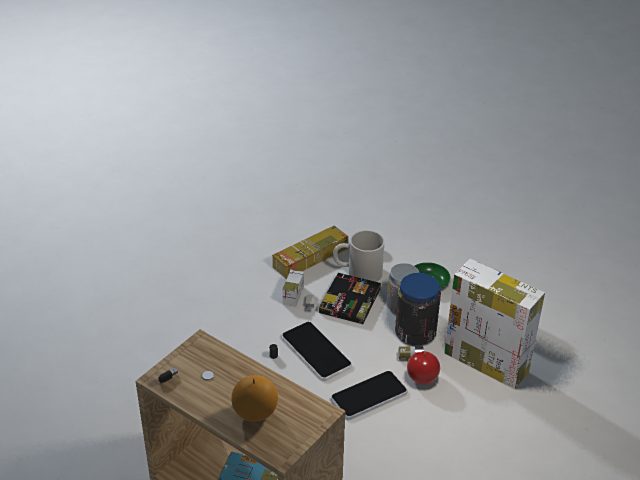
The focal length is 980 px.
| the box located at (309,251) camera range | 2.21 meters |
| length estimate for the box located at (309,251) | 0.18 meters |
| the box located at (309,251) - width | 0.06 meters |
